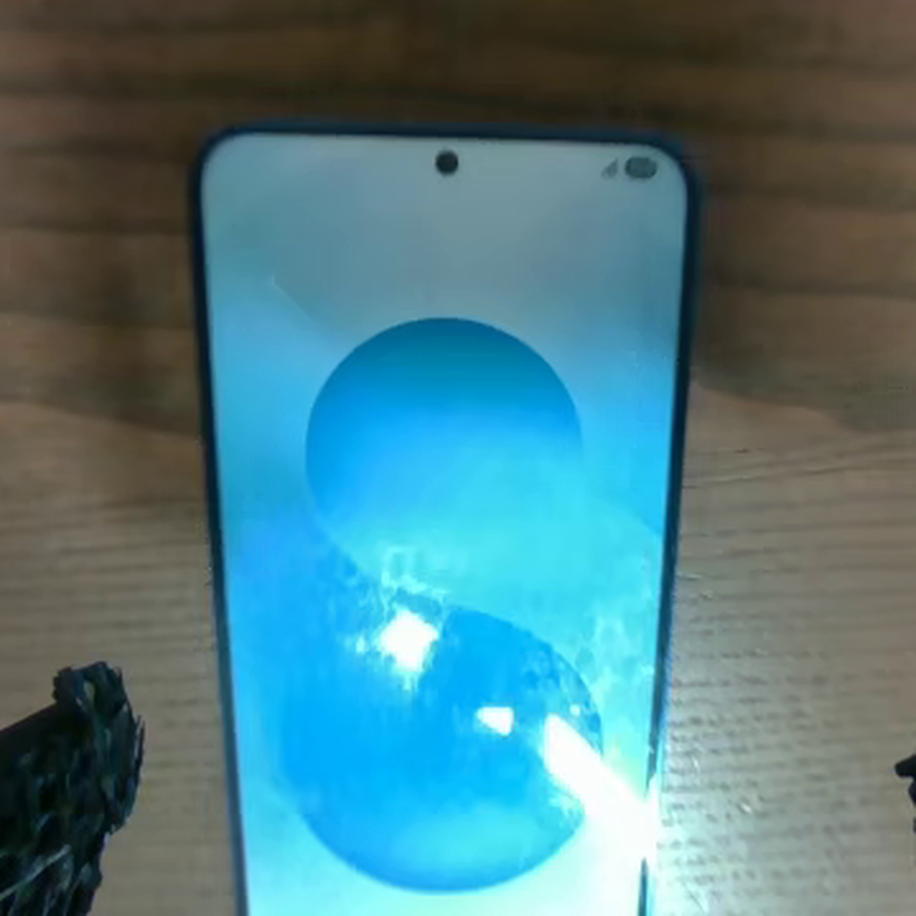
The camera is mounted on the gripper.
hand-frame displacement to the phone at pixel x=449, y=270: left: 0.4 inches, up: 1.7 inches, forward: 2.0 inches
